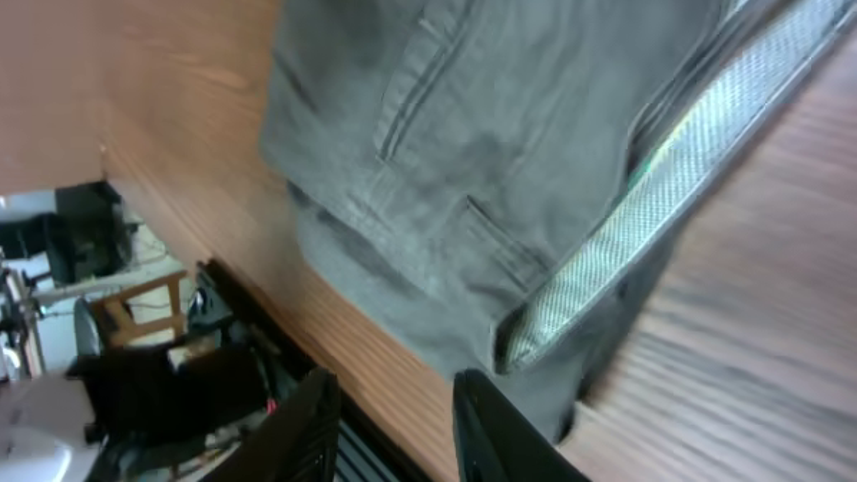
Given the gripper's current pointing direction, how far ahead of the fingertips is the shorts at pixel (485, 124)? Reply in plain English.

16.9 cm forward.

How far must the arm move sideways so the gripper is aligned with the shorts at pixel (485, 124)? Reply in plain English.

Close to 4.6 cm to the right.

To aim straight at the shorts at pixel (485, 124), how far up or down in the tool frame should the gripper travel? Reply in plain English.

Go 1.7 cm up.

